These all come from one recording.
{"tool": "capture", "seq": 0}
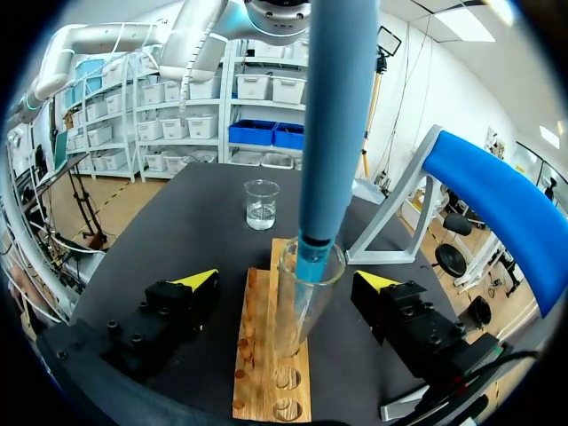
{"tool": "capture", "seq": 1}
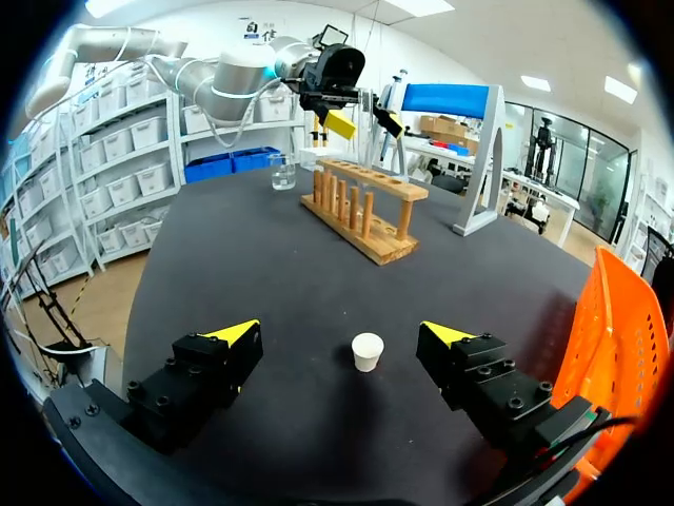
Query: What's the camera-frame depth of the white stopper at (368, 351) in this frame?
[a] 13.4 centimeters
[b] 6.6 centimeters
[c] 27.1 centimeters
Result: a
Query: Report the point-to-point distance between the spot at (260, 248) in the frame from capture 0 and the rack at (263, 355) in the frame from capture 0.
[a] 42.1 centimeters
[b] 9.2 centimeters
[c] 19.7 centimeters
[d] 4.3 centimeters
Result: c
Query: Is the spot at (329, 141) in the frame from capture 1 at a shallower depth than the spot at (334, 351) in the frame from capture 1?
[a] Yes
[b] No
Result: b
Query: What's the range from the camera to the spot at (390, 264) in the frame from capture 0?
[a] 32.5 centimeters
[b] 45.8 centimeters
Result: a
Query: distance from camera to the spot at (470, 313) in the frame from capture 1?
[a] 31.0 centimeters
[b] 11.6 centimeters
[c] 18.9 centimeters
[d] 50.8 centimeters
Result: c
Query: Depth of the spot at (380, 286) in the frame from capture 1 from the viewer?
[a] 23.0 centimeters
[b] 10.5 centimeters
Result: a
